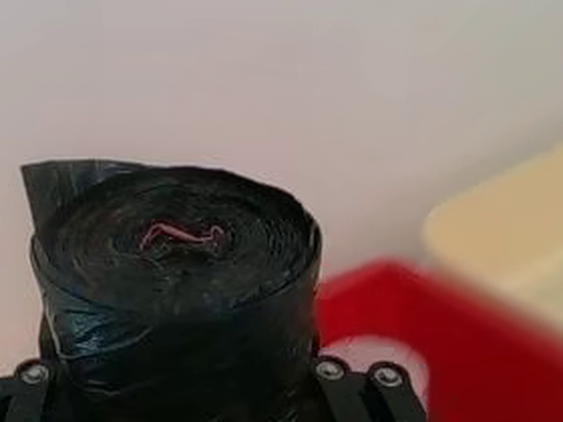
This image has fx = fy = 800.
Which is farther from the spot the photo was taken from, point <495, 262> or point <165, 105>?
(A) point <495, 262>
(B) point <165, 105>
(A) point <495, 262>
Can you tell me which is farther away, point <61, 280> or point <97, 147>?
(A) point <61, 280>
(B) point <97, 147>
(B) point <97, 147>
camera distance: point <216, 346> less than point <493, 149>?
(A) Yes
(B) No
(A) Yes
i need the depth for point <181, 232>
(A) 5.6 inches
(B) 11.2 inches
(A) 5.6 inches
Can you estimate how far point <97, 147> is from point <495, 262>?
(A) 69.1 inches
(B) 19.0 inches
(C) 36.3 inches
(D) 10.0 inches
(D) 10.0 inches
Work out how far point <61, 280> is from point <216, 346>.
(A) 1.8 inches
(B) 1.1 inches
(B) 1.1 inches
